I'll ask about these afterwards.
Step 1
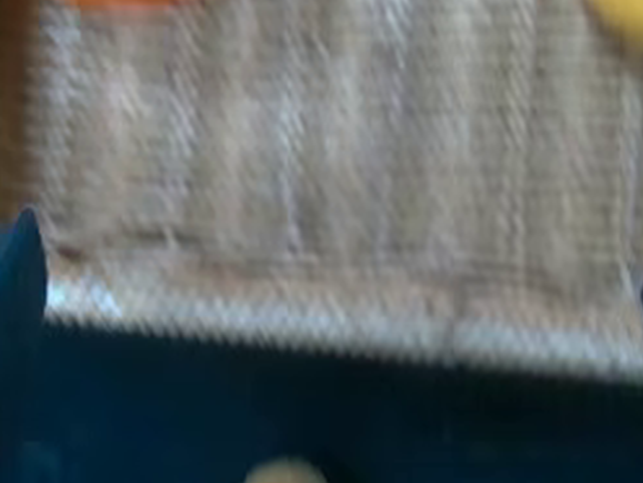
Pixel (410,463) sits 8.9 in from the camera.
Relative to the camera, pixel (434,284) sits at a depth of 8.7 in.
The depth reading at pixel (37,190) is 8.7 in.
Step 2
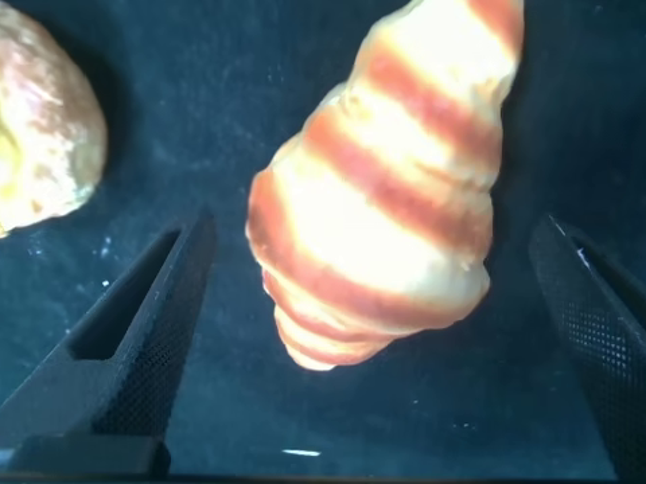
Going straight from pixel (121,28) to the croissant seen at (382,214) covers 4.2 in.
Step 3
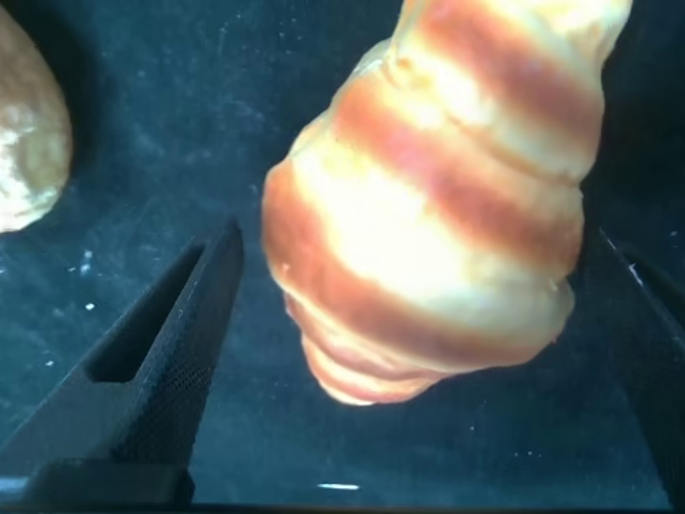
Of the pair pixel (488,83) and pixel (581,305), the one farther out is pixel (581,305).
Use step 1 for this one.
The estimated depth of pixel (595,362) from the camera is 6.3 in.
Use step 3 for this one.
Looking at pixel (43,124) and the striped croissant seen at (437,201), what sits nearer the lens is the striped croissant seen at (437,201).
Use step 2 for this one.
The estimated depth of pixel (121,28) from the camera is 5.7 in.
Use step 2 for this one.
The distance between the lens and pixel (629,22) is 4.9 in.
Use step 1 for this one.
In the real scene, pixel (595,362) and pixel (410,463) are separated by 3.2 in, point to point.
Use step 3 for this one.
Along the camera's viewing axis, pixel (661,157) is 4.7 in out.
